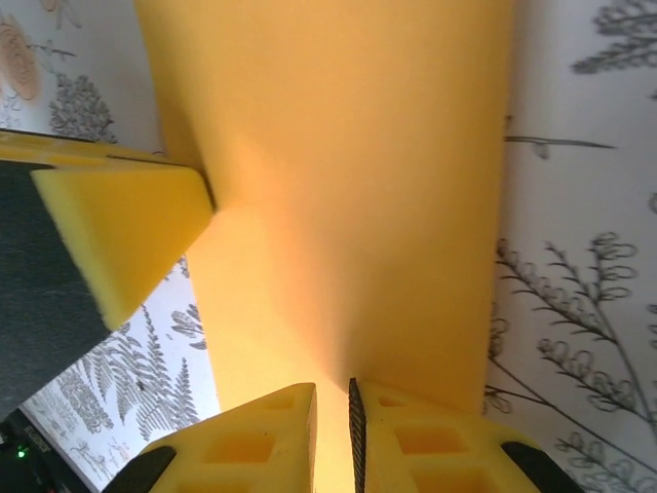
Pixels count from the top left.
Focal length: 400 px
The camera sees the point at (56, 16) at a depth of 0.123 meters.
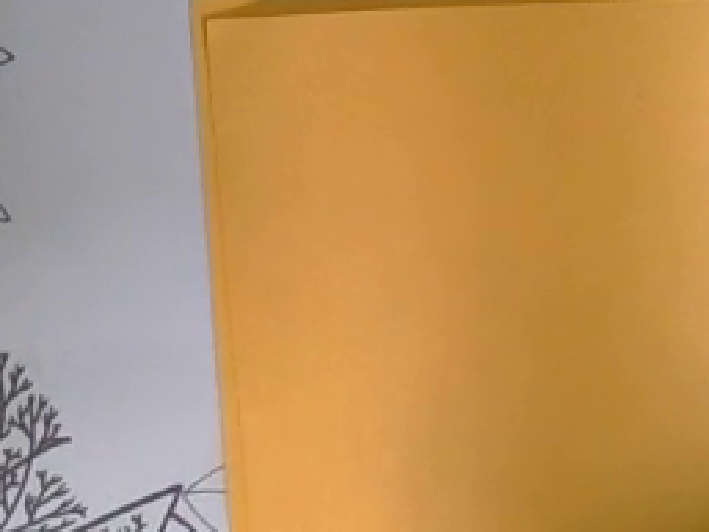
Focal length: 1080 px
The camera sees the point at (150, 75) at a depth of 0.131 meters.
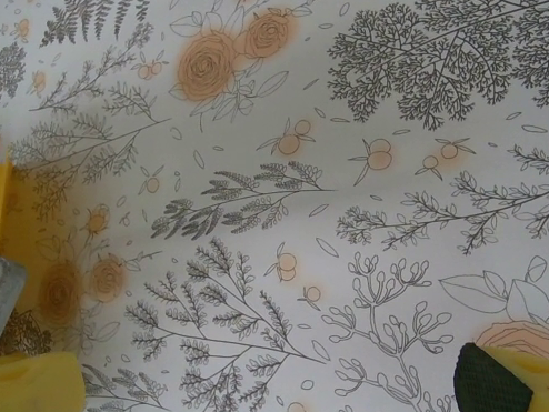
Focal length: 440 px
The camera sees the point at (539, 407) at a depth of 0.069 meters.
